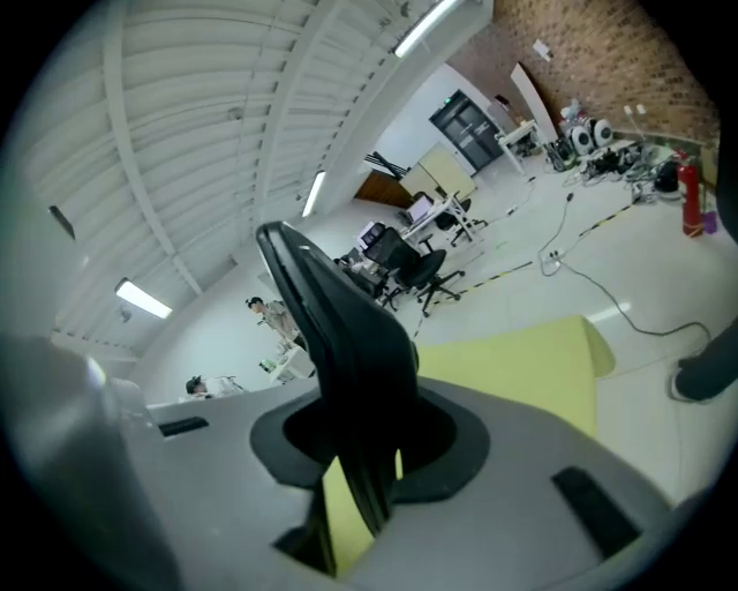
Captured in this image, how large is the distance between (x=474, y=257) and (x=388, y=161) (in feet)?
19.427

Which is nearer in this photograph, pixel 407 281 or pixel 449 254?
pixel 407 281

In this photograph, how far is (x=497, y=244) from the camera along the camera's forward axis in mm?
1714

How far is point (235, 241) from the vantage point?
2.796m

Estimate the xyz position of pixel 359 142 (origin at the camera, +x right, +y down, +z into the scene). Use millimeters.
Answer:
(-245, -3067, 2978)

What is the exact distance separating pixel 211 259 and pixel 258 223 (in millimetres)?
1092

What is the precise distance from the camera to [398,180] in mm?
5415

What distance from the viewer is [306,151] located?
2.370 metres

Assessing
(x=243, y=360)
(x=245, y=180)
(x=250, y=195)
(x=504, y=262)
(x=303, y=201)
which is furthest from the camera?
(x=303, y=201)

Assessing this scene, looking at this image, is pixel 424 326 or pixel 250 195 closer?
pixel 424 326

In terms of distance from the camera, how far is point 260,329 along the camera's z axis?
114.88 inches

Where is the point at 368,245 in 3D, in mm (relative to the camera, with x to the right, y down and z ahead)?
(-31, -532, 2007)

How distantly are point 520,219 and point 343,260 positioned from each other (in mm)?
2446

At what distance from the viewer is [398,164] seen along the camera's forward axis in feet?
18.982

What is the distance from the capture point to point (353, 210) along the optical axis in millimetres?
5131

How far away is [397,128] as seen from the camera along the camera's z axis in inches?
190.05

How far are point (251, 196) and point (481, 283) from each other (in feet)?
11.002

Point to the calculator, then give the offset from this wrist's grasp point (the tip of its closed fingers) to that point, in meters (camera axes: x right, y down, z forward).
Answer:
(333, 346), offset (-0.009, -0.029, -0.035)
